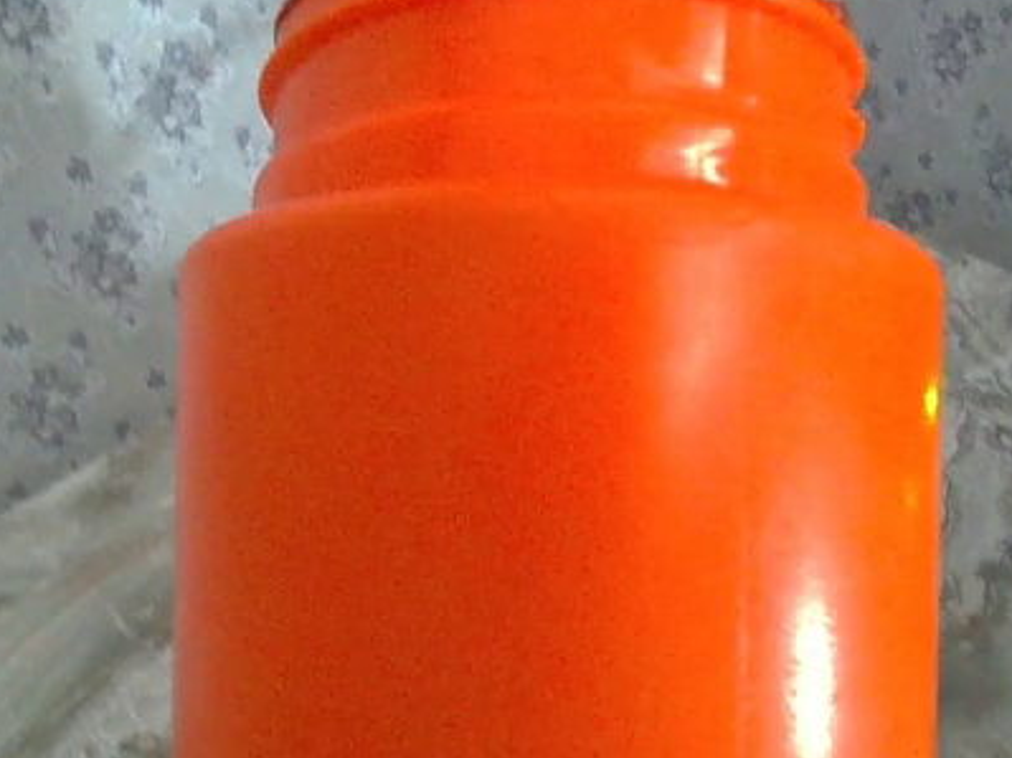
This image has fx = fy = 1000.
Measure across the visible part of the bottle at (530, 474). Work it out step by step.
Physical size: about 4.8 cm
Opposite edges: (181, 469), (937, 481)
Apparent size = sqrt((937 - 181)^2 + (481 - 469)^2) = 756 px
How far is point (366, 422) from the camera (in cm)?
5.2
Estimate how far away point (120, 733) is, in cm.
41.4
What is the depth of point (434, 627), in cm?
5.2
